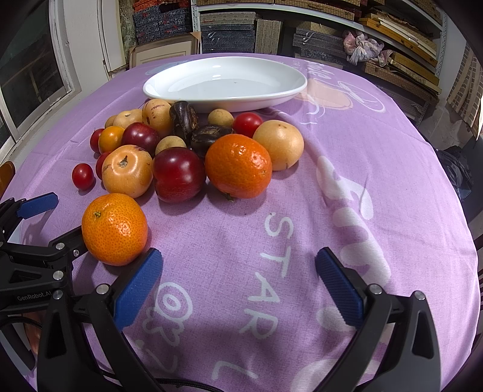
Estimate the offset from the camera to the tangerine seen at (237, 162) in inches, expressed along x right, y up, z backward. Answer: (0.0, 0.8, -4.3)
